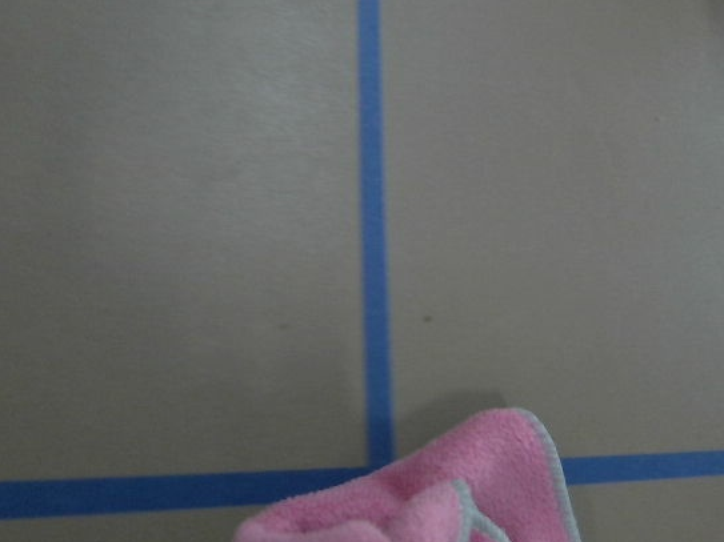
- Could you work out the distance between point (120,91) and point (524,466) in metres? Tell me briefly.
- About 0.188 meters apart.
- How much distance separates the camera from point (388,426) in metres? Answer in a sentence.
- Its depth is about 0.216 meters.
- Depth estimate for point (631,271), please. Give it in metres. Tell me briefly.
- About 0.268 meters from the camera.
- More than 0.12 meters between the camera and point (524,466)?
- yep
